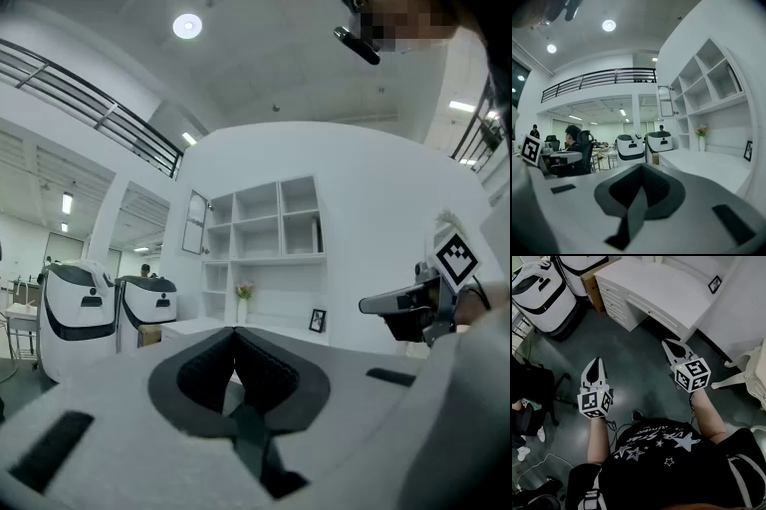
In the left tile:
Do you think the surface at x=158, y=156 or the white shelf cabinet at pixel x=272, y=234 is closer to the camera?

The white shelf cabinet at pixel x=272, y=234 is closer to the camera.

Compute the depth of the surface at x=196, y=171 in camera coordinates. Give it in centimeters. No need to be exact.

Roughly 209cm.

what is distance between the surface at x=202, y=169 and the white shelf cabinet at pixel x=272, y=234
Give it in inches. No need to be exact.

Roughly 65in in a straight line.

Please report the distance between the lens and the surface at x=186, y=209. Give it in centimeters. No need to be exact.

Around 112cm.

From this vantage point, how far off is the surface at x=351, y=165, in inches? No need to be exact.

Looks like 47in.

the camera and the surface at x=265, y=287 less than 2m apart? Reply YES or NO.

YES

